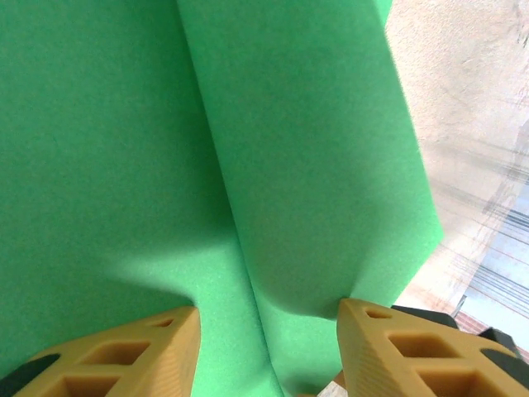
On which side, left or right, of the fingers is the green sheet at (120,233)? Left
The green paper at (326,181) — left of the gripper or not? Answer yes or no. No
